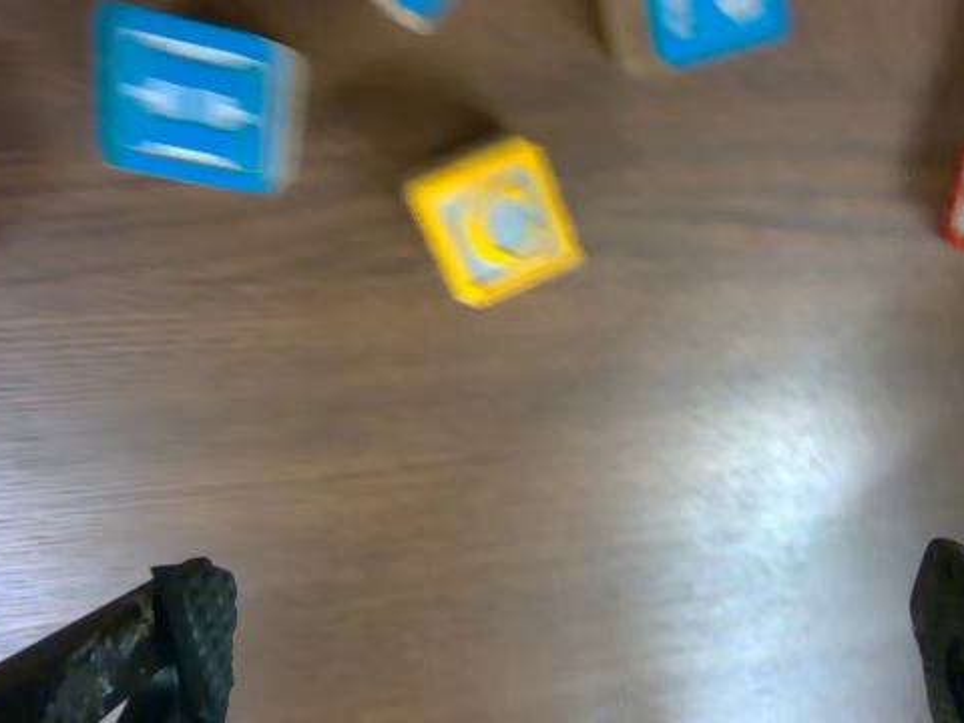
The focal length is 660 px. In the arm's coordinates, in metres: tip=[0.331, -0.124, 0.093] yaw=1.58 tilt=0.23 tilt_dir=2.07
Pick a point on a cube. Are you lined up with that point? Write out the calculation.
Cube: at (487, 203)
Going straight down, the gripper lands at: (477, 356)
Error right in the image ≈ 0.000 m
Error up in the image ≈ 0.047 m
Image right, in the arm's axes = (cos(yaw), sin(yaw)) = (cos(1.58), sin(1.58)) = (-0.009, 1.000)
Image up, in the arm's axes = (-sin(yaw), cos(yaw)) = (-1.000, -0.009)
Move = error right × image right + error up × image up = 0.000 × (-0.009, 1.000) + 0.047 × (-1.000, -0.009) = (-0.047, 0.000) m
New position = tip + move = (0.331, -0.124) + (-0.047, 0.000) = (0.284, -0.124) m
Length of the move = √((-0.047)² + 0.000²) = 0.047 m
Lined up (within 0.02 m)? 0.047 ≥ 0.02, so no
